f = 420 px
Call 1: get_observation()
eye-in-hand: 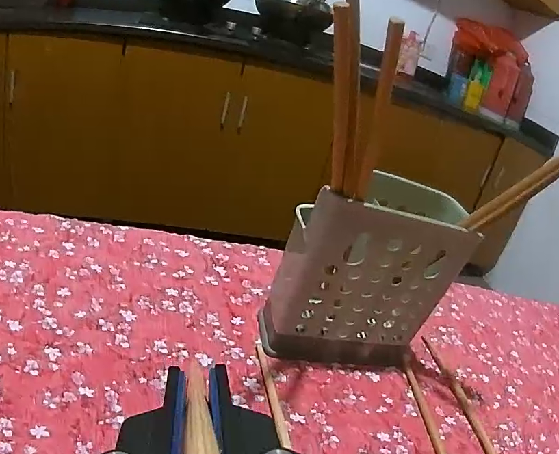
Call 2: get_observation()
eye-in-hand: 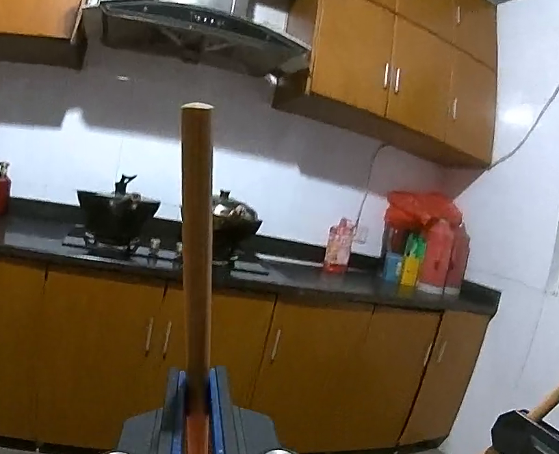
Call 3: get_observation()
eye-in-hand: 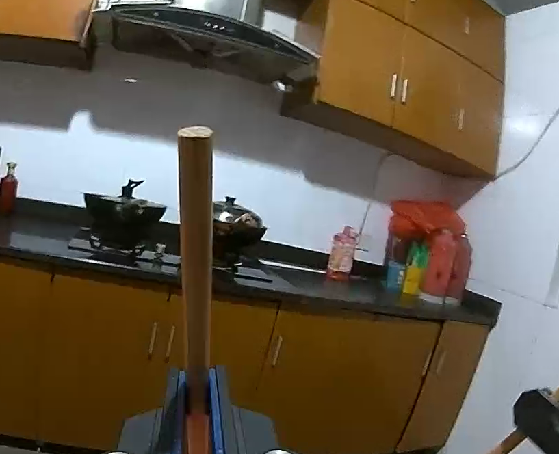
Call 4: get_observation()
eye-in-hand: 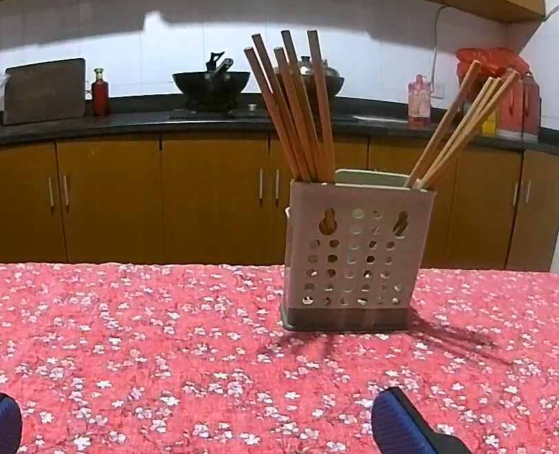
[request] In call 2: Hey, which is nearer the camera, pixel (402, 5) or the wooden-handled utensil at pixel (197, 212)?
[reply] wooden-handled utensil at pixel (197, 212)
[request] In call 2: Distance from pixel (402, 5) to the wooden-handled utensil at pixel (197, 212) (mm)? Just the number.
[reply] 2101
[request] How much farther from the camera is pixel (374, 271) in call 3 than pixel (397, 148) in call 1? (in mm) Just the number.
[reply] 651
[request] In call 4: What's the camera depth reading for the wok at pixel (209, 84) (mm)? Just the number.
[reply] 1576
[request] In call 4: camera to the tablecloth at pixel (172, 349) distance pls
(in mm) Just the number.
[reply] 351
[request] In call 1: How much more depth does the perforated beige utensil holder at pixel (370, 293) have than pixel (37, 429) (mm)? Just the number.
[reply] 110
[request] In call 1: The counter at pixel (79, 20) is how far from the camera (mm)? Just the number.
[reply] 1128
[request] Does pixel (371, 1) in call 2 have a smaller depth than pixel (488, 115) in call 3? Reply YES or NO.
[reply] YES
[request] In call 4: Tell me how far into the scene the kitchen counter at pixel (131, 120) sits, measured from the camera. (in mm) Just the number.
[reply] 1486
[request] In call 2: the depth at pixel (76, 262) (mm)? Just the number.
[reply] 1172
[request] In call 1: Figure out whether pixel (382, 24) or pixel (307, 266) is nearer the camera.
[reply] pixel (307, 266)
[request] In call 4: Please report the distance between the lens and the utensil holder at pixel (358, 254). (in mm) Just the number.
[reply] 385
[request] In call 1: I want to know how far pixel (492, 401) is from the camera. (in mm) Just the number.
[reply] 358
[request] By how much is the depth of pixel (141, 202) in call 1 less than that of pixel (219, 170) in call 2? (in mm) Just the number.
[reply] 447
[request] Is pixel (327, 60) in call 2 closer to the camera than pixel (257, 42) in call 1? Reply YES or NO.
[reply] NO
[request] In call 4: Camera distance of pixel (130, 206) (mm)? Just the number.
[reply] 1460
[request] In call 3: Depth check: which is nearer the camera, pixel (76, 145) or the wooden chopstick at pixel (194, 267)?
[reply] wooden chopstick at pixel (194, 267)
